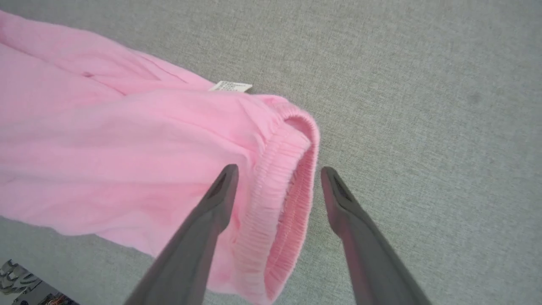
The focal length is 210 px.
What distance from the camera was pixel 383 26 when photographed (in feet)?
0.52

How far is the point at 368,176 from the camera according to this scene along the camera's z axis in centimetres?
14.9

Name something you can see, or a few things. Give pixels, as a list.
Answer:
- label (230,87)

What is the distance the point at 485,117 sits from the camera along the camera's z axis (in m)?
0.15

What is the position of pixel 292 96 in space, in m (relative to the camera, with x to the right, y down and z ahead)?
(0.016, -0.041, 0.159)

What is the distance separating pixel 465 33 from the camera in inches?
6.08

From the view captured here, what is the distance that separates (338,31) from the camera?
0.16 metres

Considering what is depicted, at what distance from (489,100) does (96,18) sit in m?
0.33

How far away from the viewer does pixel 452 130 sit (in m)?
0.15

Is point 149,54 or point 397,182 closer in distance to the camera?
point 397,182

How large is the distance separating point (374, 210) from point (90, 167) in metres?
0.20

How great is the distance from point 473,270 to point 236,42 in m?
0.24

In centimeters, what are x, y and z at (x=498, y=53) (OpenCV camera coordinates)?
(17.5, -7.5, 15.2)

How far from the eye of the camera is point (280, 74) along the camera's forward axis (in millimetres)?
162

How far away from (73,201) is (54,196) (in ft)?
0.05

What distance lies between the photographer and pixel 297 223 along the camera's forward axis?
0.13 metres
